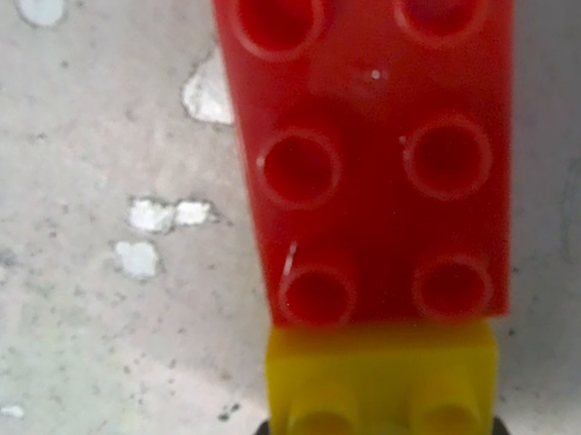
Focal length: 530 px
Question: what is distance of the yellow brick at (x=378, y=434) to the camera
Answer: 7.8 cm

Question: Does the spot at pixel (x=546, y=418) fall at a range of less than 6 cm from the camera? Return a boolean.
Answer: false

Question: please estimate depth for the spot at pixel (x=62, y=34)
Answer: 8.2 cm

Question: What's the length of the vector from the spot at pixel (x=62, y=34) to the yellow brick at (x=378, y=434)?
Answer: 7.0 cm

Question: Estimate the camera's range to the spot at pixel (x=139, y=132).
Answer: 8.7 cm

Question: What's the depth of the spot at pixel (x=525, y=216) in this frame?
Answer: 8.2 cm

